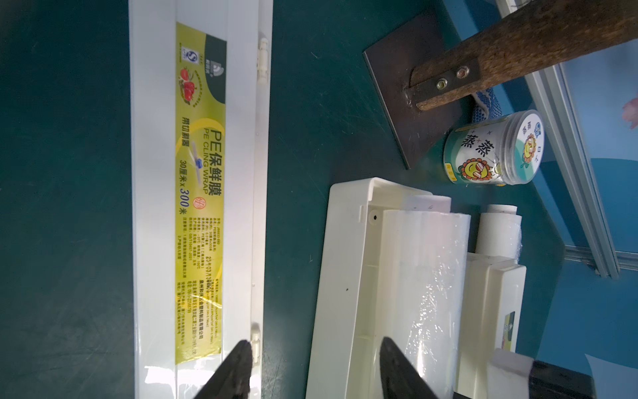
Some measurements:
Find the left/right offset of the round jar relative to the tips of the gripper. (in m) Positive means left.
-0.219
Homework: in the wrist camera image, how far above or below the gripper axis is the metal foot plate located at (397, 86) (m)? Count down as positive.
-0.097
Looking at the gripper, is the metal foot plate off to its left or its right?
right
The round jar: how far in front of the fingers, along the direction the hand points (m)?
0.216
